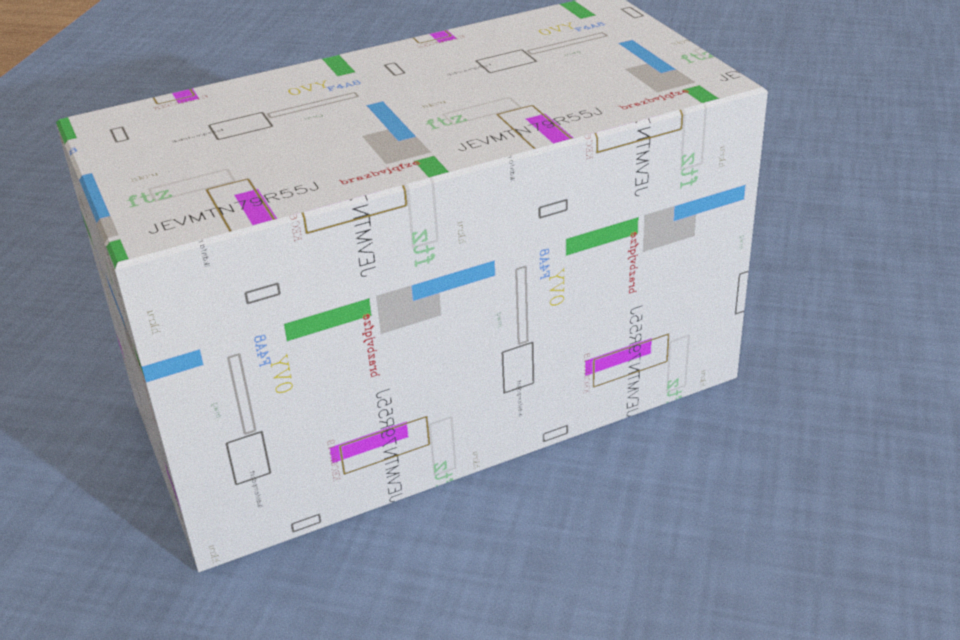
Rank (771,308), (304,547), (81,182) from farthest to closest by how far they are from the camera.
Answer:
(771,308) → (304,547) → (81,182)

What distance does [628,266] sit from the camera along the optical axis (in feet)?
0.834

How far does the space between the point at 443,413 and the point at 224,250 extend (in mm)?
66

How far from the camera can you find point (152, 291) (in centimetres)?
20.8

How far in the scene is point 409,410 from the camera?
0.817 ft

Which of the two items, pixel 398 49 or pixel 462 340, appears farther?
pixel 398 49

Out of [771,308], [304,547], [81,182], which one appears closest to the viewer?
[81,182]

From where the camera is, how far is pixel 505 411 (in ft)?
0.858

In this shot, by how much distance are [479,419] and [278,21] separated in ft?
0.913

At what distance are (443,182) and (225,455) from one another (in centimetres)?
6.9

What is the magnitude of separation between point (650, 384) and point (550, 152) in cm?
7.3

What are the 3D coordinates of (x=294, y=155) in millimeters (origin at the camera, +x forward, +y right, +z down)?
(230, -36, -32)

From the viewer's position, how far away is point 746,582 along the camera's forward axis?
0.240 m

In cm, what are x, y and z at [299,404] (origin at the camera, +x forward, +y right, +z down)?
(23.5, -3.6, 1.7)

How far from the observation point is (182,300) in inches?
8.31

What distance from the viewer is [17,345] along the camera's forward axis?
0.315 m

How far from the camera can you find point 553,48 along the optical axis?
26.4 cm

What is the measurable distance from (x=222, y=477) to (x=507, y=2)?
306 millimetres

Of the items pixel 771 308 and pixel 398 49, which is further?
pixel 771 308

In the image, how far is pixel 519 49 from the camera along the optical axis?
265 millimetres

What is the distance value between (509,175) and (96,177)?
0.258ft

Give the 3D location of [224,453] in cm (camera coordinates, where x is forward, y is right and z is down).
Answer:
(23.4, -5.0, 2.6)
